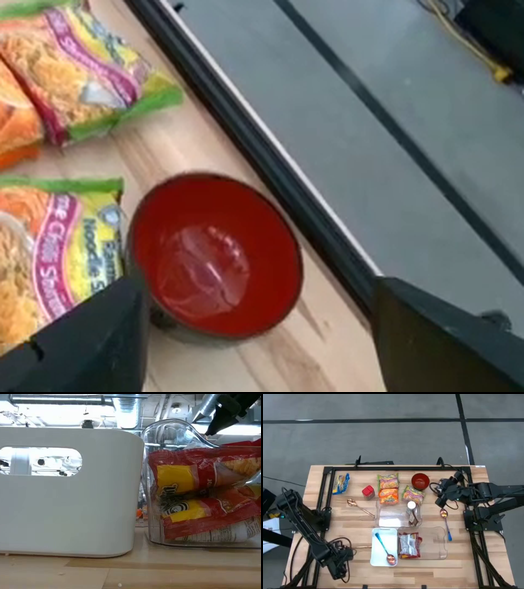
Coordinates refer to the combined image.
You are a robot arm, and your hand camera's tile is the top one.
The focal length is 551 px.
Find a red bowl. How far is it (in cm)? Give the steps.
Pixel: (213, 256)
Endpoints: (180, 173), (253, 336)
Size in pixels = √((253 − 180)² + (336 − 173)²) = 179 px
Actual size ≈ 11.3 cm
Distance from the camera = focal length × actual size / size in pixels = 551 × 11.3 / 179 = 34.8 cm
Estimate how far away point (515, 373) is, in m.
0.065
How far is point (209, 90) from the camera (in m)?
0.485
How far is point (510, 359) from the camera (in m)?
0.070
